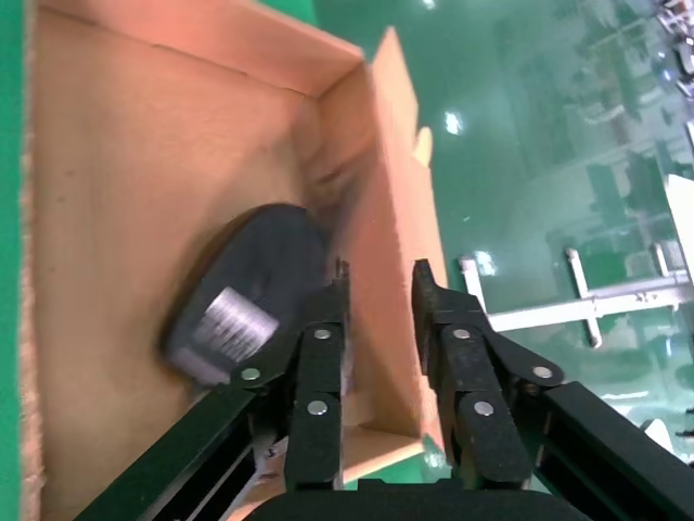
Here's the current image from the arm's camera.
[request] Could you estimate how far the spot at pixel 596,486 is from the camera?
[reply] 8 cm
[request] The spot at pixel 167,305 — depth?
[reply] 25 cm
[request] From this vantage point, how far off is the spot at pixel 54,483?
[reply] 20 cm
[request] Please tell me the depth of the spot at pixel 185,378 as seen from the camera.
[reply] 24 cm
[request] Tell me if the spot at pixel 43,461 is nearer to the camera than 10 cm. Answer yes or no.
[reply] no
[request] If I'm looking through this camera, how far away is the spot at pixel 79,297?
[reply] 22 cm
